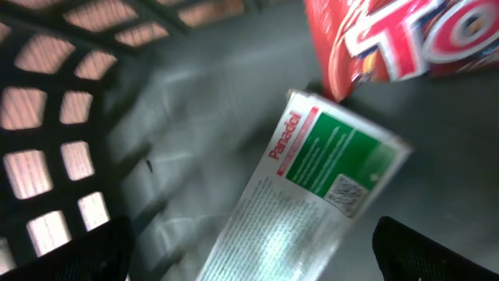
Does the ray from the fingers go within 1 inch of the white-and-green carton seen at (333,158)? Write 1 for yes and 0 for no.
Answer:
0
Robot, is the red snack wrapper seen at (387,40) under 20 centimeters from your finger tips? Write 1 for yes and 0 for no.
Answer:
1
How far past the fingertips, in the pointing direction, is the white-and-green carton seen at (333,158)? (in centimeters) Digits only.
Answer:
2.3
